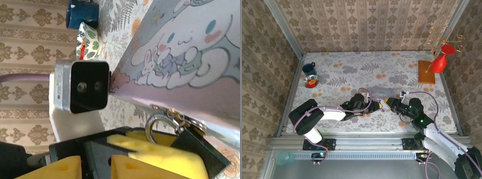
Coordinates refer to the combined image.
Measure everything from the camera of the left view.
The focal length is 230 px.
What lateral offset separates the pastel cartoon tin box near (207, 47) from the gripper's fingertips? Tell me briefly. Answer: Around 5.5 cm right.
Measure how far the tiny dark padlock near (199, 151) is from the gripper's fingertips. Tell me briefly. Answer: roughly 6.4 cm
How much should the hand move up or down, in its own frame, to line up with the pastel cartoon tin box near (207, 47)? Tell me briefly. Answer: Nudge it 4.0 cm up.
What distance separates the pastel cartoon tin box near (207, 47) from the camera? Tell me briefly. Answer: The pastel cartoon tin box near (207, 47) sits about 11.0 cm away.
